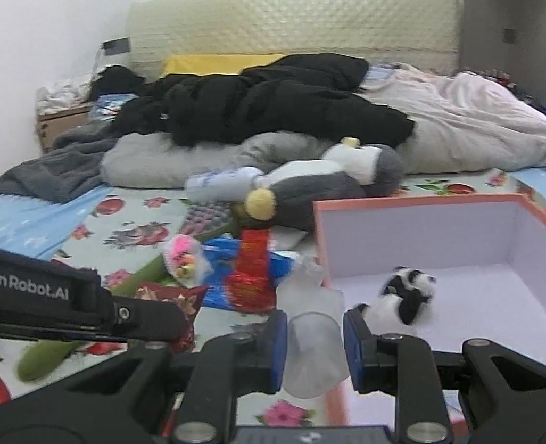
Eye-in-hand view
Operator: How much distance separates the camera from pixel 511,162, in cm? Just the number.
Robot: 84.1
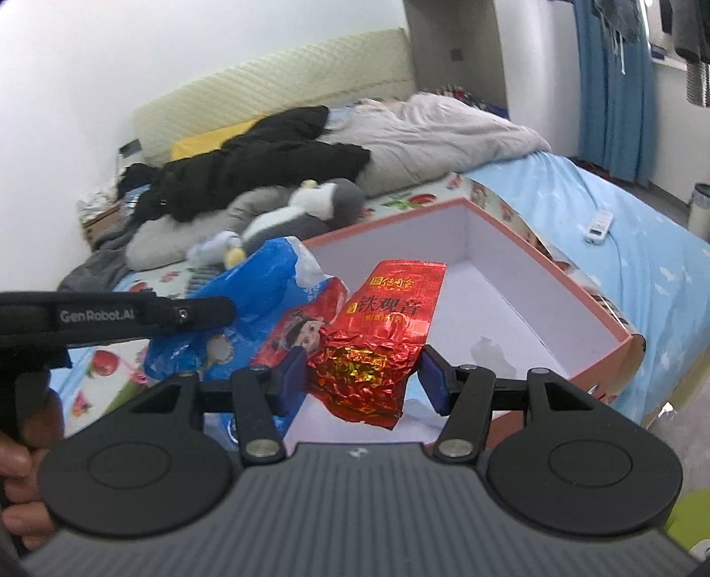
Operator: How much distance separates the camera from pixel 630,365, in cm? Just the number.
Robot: 24.6
